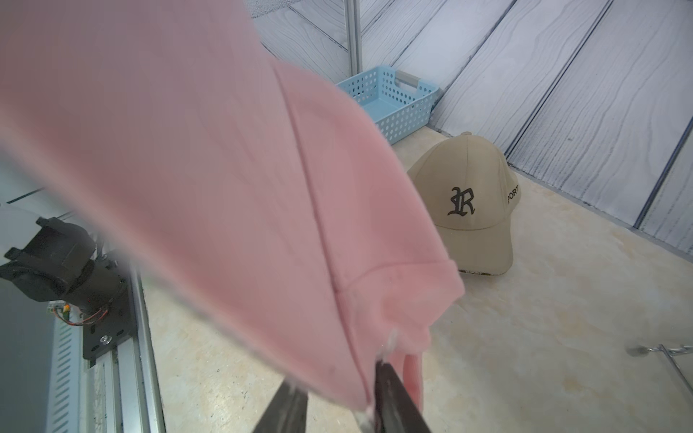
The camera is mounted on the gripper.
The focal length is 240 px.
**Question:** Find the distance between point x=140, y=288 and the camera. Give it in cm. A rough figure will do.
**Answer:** around 42 centimeters

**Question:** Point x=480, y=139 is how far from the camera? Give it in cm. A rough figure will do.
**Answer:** around 38 centimeters

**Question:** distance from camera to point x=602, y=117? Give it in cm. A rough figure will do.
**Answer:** around 37 centimeters

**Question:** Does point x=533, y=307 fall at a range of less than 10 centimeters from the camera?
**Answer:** no

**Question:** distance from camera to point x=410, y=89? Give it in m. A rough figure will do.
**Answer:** around 0.61 meters

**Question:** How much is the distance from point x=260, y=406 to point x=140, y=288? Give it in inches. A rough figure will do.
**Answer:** around 12 inches

